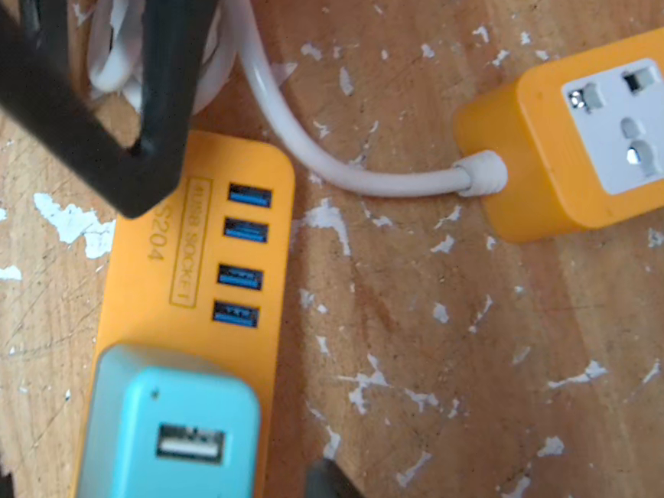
- the orange socket strip at pixel (199, 242) depth: 141 mm
- measured depth of the teal plug at pixel (169, 496): 86 mm
- sensor-to-pixel (522, 213) distance: 196 mm
- depth reading for pixel (620, 414): 217 mm
- pixel (124, 331) camera depth: 132 mm
- 3D dist the teal plug at pixel (169, 496) to the orange socket strip at pixel (199, 242): 69 mm
- camera depth of pixel (493, 344): 203 mm
